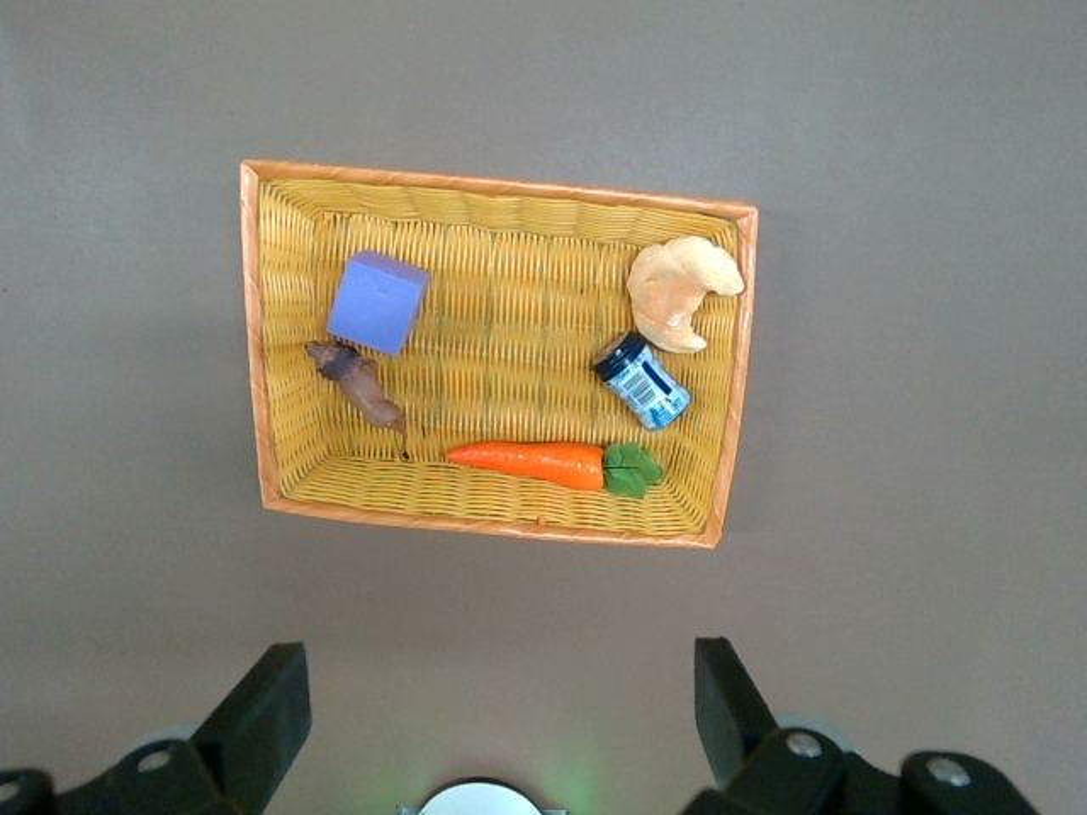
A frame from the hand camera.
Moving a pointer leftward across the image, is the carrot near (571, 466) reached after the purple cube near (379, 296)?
no
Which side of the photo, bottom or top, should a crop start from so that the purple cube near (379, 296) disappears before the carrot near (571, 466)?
top
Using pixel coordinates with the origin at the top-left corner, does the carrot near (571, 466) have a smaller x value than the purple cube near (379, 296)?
no
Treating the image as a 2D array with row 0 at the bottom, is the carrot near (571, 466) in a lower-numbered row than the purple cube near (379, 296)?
yes
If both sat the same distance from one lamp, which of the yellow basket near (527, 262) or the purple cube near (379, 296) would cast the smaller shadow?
the purple cube
